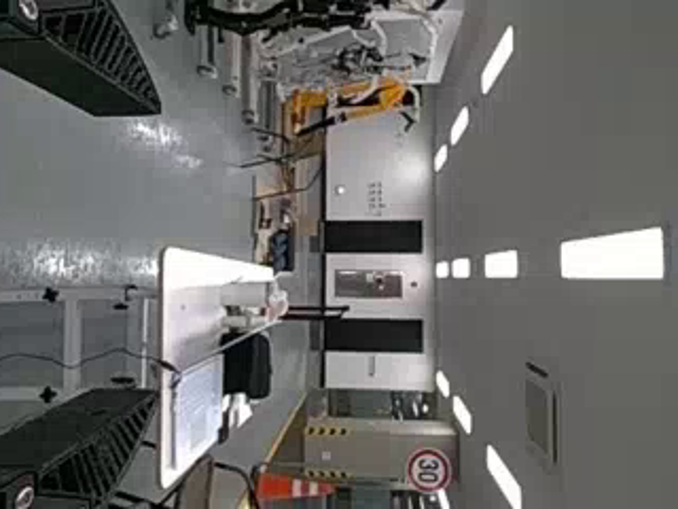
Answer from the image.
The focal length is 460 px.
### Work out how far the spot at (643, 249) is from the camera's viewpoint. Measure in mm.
about 2528mm

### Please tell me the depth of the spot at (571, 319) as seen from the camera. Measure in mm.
about 3512mm

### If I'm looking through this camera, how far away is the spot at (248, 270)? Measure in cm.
about 187.6cm

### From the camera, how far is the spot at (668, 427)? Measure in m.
about 2.368m

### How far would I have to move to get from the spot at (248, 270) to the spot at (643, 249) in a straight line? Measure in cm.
about 214.2cm

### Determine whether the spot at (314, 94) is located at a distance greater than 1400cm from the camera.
no

